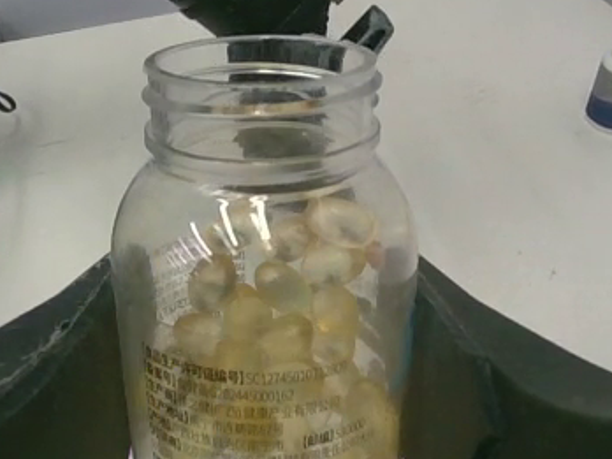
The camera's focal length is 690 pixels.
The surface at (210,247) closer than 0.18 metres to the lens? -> Yes.
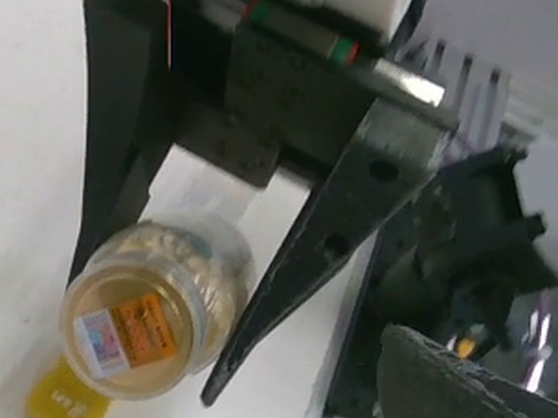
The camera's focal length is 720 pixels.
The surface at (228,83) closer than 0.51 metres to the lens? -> Yes.
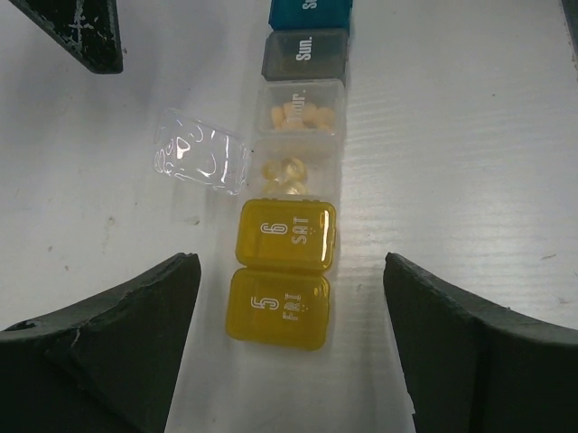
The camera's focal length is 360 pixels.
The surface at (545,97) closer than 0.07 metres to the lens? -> No.
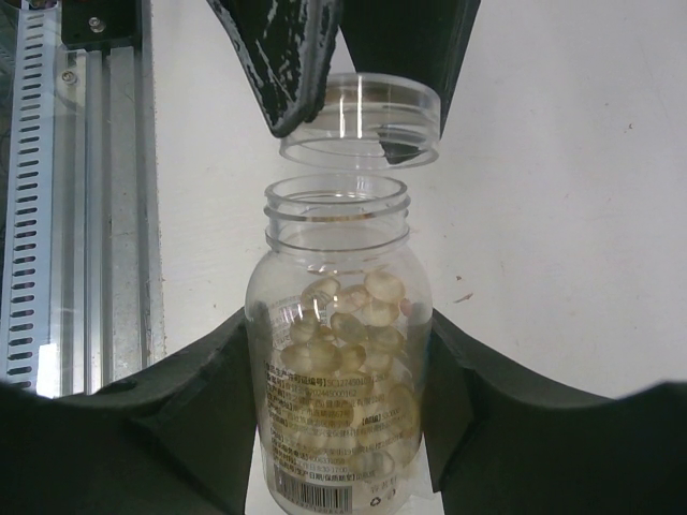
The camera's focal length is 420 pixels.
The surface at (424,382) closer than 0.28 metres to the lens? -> Yes.
